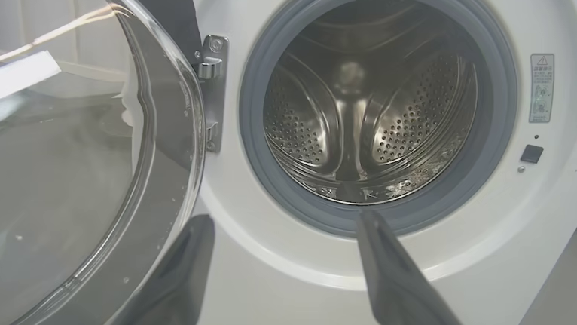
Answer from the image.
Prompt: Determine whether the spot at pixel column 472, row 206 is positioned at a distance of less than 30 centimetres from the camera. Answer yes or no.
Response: no

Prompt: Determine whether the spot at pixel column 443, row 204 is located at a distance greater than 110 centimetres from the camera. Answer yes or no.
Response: no

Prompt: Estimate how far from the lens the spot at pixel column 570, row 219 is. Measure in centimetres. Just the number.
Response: 46.4

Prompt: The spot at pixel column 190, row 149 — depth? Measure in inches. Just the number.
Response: 11.6

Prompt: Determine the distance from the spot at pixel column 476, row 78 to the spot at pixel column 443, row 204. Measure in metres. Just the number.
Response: 0.165

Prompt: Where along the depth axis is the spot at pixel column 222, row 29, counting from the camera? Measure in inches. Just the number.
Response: 16.6

